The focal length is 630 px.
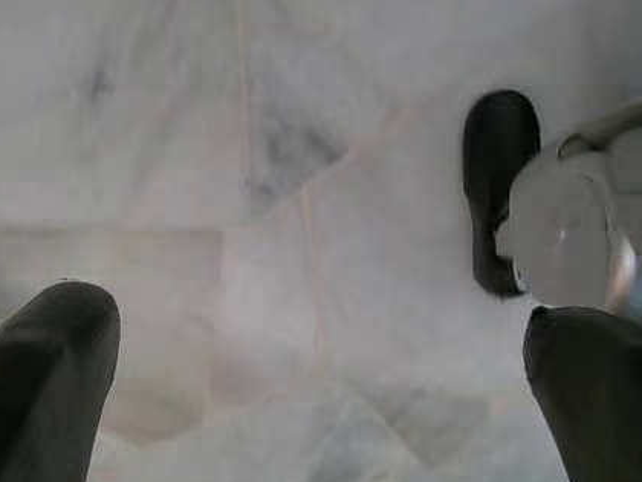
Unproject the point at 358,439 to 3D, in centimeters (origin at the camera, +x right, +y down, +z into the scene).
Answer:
(4.1, 21.3, 65.9)

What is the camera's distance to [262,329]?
0.65 metres

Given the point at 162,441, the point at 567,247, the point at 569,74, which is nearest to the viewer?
the point at 567,247

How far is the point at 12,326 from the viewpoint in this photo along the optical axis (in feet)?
0.25

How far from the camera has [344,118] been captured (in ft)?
2.00

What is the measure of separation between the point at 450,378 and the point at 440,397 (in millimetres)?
22

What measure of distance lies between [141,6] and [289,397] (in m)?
0.43

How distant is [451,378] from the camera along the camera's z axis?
641mm

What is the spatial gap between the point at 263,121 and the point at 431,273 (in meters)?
0.23

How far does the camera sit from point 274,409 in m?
0.66

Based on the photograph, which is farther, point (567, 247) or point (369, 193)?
point (369, 193)

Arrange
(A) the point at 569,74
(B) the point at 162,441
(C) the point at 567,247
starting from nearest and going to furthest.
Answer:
1. (C) the point at 567,247
2. (A) the point at 569,74
3. (B) the point at 162,441

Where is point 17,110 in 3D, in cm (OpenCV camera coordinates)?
(-32.3, -13.9, 64.0)

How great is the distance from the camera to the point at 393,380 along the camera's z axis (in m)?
0.65

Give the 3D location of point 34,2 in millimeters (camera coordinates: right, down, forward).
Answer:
(-298, -249, 628)

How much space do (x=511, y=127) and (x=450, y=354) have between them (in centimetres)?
22.9

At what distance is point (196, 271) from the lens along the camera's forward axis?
0.64 metres

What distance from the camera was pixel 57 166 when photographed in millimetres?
642

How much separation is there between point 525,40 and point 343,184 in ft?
0.69

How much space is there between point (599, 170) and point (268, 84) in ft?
1.32

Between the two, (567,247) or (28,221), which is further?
(28,221)

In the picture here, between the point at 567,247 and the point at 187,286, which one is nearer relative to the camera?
the point at 567,247

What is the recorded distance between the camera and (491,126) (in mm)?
585
